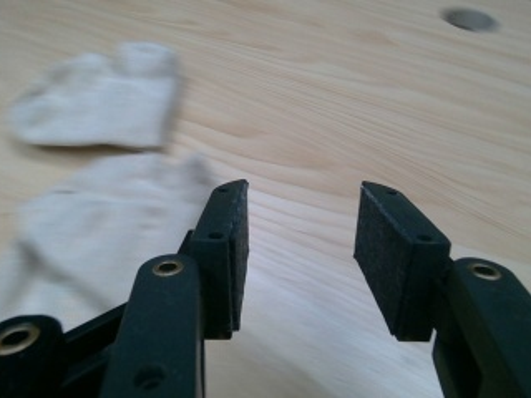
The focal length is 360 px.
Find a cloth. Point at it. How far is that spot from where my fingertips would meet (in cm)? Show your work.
Where the fingertips would meet: pixel (301, 219), depth ≈ 11.2 cm
Cloth: pixel (102, 100), depth ≈ 21.2 cm
Ahead = object depth - fingertip depth = 21.2 - 11.2 = 10.0 cm
Right of the fingertips ≈ -11.0 cm
Down from the fingertips ≈ -6.5 cm
Straight-line distance = √(ahead² + right² + down²) = √(10.0² + (-11.0)² + (-6.5)²) = 16.2 cm
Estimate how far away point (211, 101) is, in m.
0.243
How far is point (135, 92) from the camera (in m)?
0.216
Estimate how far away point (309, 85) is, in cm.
25.7
